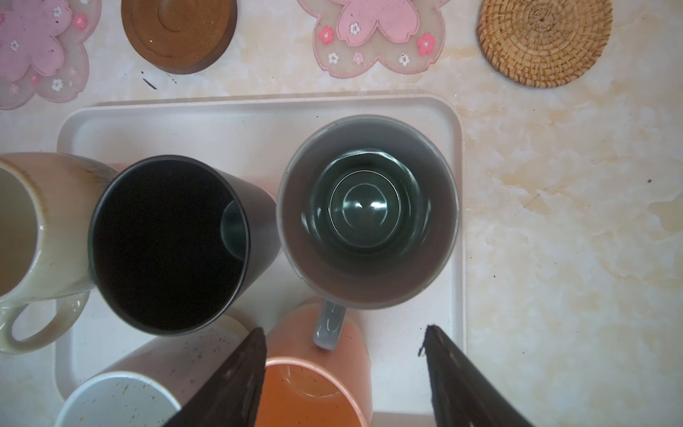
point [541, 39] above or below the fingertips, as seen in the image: above
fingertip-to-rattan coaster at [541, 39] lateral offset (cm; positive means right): 17.3
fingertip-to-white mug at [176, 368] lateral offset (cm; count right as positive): -10.1
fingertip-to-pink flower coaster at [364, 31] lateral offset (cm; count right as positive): 2.1
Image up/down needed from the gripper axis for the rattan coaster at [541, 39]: up
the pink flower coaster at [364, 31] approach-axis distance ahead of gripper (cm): 20.1
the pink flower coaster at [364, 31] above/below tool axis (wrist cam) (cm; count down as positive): -12.1
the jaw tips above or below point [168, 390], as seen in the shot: above
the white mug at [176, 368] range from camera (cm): 14.5
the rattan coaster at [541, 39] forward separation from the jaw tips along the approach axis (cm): 18.0
